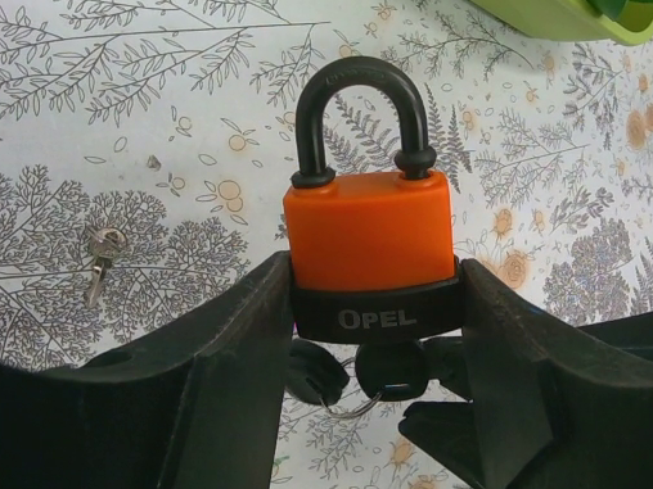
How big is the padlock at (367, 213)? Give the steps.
Real size: about 7.0 cm
Endpoints: (353, 56), (379, 336)
Size in the image = sqrt((379 - 353)^2 + (336 - 56)^2) = 281 px
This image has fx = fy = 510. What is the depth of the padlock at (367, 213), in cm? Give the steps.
Depth = focal length * real size / size in the image = 510 * 7.0 / 281 = 12.7 cm
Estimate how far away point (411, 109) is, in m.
0.116
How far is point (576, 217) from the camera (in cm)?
44.1
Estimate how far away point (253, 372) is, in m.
0.104
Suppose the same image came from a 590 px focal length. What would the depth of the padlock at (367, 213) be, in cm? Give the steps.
Depth = focal length * real size / size in the image = 590 * 7.0 / 281 = 14.7 cm
